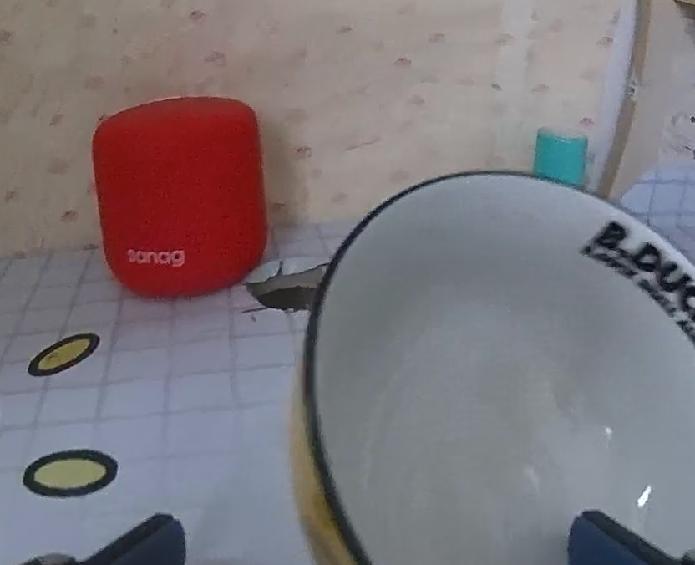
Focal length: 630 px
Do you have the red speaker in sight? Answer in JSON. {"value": true}
